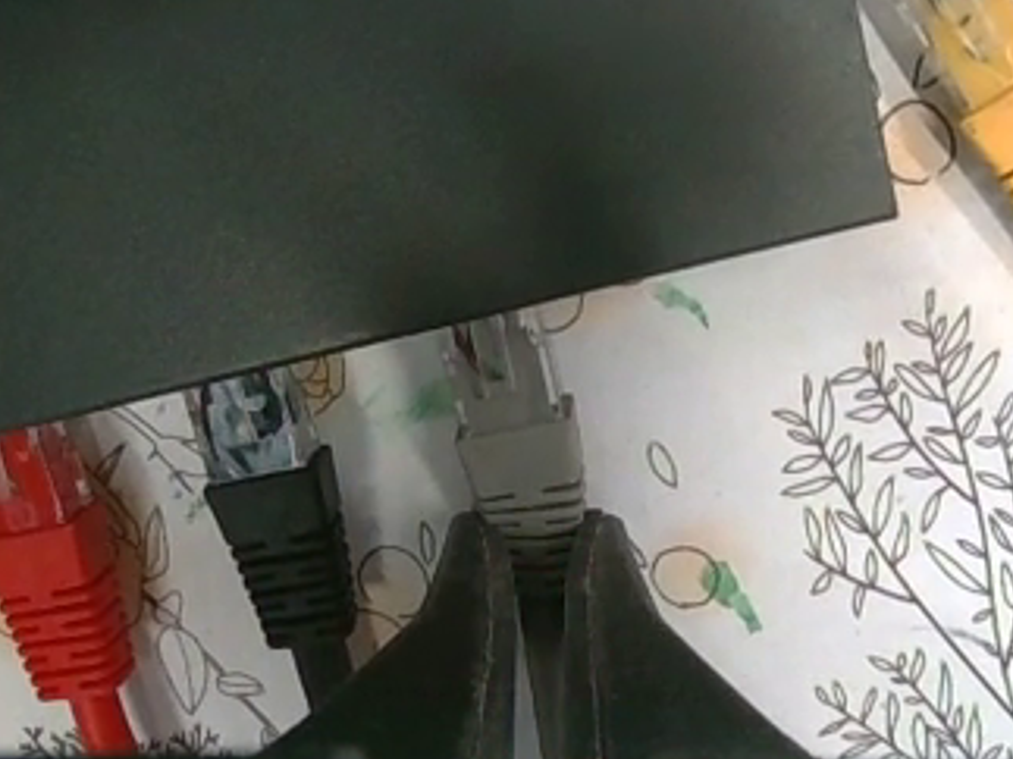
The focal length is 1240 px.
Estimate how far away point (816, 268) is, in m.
0.14
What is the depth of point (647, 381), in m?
0.15
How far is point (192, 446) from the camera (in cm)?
15.4
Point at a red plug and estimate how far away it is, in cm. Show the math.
Pixel: (45, 553)
Opposite edges: (4, 608), (117, 582)
Size in the image = √((117 − 4)² + (608 − 582)²) = 116 px
Actual size ≈ 1.3 cm
Depth = focal length × actual size / size in the image = 1240 × 1.3 / 116 = 13.9 cm
